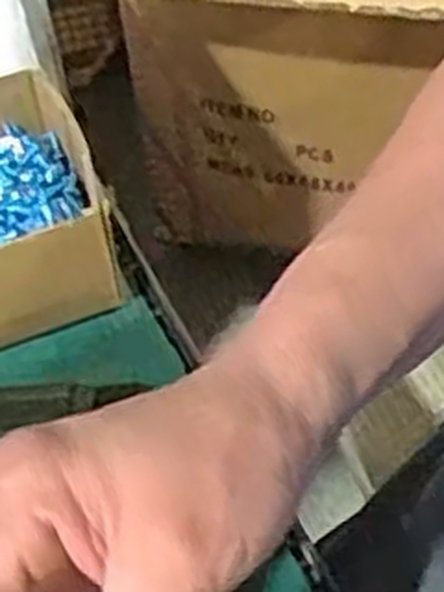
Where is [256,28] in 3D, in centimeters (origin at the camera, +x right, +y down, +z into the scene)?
(3.3, -25.4, 111.8)

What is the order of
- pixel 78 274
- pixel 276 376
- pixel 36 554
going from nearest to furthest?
1. pixel 36 554
2. pixel 276 376
3. pixel 78 274

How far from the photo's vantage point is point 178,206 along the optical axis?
1231 millimetres

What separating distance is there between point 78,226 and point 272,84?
2.651ft

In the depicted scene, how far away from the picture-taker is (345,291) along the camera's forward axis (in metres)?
0.304

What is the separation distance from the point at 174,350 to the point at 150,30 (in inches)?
30.21

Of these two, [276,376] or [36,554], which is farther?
[276,376]

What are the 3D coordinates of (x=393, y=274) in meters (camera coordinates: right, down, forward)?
(0.047, -0.006, 0.309)

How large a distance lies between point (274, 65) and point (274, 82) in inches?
0.76

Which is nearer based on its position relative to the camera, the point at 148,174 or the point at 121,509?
the point at 121,509

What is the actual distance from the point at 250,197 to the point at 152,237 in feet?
0.384

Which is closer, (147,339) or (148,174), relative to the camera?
(147,339)

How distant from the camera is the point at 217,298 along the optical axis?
1254 mm

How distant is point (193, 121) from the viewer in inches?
47.30

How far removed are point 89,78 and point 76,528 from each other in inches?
55.76

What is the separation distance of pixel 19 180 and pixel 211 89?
29.37 inches

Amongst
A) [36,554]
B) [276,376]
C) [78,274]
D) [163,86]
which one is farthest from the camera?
[163,86]

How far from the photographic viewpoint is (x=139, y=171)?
1221mm

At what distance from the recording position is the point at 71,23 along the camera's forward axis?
5.058 ft

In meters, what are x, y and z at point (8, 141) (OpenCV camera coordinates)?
(-0.089, -0.064, 0.477)

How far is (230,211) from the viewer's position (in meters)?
1.236

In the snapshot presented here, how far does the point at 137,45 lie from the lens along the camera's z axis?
1170 mm

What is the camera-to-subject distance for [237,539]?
0.259 meters
